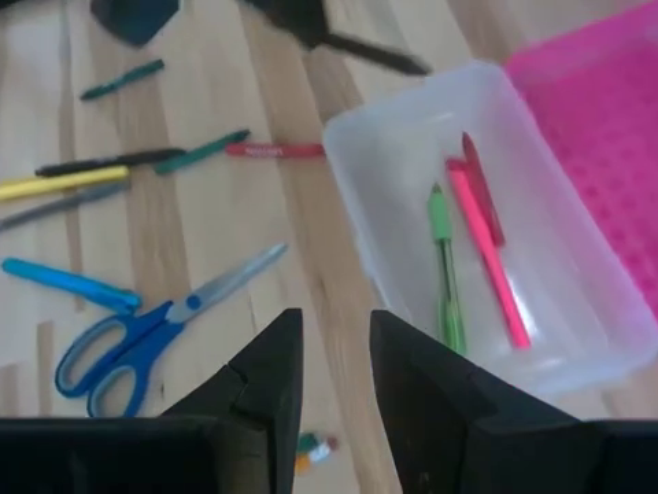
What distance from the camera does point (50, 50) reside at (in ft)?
1.440

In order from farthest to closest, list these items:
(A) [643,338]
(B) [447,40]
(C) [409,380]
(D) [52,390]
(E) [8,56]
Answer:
(E) [8,56], (B) [447,40], (D) [52,390], (A) [643,338], (C) [409,380]

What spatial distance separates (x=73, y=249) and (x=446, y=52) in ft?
1.144

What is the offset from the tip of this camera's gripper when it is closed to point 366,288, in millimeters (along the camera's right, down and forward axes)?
(24, 10, 206)

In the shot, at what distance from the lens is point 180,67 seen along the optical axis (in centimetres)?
40.6

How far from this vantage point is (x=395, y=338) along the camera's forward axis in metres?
0.089

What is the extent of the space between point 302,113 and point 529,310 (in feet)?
0.746

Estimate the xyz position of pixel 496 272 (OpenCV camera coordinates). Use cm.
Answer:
(10.8, 1.6, 29.6)

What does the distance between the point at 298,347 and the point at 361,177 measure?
266mm

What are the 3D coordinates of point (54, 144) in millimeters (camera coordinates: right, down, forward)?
(-257, -96, 396)

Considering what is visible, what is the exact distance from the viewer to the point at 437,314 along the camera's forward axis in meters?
0.300

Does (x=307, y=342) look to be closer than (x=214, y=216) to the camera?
Yes

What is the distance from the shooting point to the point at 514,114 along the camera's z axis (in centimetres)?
31.0

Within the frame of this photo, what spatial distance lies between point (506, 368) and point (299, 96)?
0.260 meters

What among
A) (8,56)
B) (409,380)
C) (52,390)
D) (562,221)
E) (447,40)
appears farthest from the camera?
(8,56)

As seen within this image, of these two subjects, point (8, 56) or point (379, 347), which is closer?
point (379, 347)

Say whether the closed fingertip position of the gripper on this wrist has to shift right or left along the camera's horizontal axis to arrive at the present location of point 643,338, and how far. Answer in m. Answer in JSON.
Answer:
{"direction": "right", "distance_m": 0.168}

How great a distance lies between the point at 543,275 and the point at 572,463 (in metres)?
0.281

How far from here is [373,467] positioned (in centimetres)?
27.8

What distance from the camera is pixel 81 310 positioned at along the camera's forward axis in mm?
337

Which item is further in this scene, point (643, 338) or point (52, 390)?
point (52, 390)

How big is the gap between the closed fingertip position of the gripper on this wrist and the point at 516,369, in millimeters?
214

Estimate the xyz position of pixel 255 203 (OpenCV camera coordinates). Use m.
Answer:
(-0.058, -0.034, 0.349)

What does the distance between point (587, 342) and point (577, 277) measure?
4.0 centimetres

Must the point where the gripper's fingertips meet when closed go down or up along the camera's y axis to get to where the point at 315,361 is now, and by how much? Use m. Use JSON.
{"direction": "down", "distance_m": 0.058}

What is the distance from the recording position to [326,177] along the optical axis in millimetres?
348

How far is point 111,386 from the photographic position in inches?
12.31
